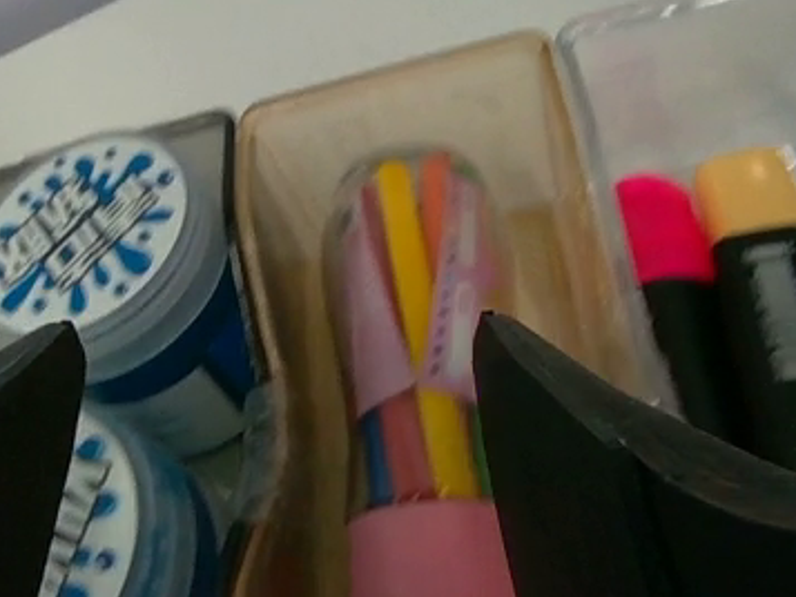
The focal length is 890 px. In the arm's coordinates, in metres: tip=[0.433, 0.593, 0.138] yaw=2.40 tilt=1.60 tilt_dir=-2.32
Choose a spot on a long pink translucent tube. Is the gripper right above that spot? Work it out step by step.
Long pink translucent tube: at (413, 422)
Where the gripper would land: (349, 469)
Error right in the image ≈ 0.016 m
Error up in the image ≈ 0.004 m
Image right, in the arm's axes = (cos(yaw), sin(yaw)) = (cos(2.40), sin(2.40)) = (-0.737, 0.675)
Image up, in the arm's axes = (-sin(yaw), cos(yaw)) = (-0.675, -0.737)
Move = error right × image right + error up × image up = 0.016 × (-0.737, 0.675) + 0.004 × (-0.675, -0.737) = (-0.014, 0.008) m
New position = tip + move = (0.433, 0.593) + (-0.014, 0.008) = (0.419, 0.601) m
Length of the move = √((-0.014)² + 0.008²) = 0.016 m
Lined up (within 0.02 m)? 0.016 < 0.02, so yes
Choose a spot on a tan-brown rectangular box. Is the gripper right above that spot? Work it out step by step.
Tan-brown rectangular box: at (538, 243)
Where the gripper would land: (349, 469)
Error right in the image ≈ 0.050 m
Error up in the image ≈ 0.074 m
Image right, in the arm's axes = (cos(yaw), sin(yaw)) = (cos(2.40), sin(2.40)) = (-0.737, 0.675)
Image up, in the arm's axes = (-sin(yaw), cos(yaw)) = (-0.675, -0.737)
Move = error right × image right + error up × image up = 0.050 × (-0.737, 0.675) + 0.074 × (-0.675, -0.737) = (-0.087, -0.021) m
New position = tip + move = (0.433, 0.593) + (-0.087, -0.021) = (0.346, 0.572) m
Length of the move = √((-0.087)² + (-0.021)²) = 0.089 m
Lined up (within 0.02 m)? 0.089 ≥ 0.02, so no
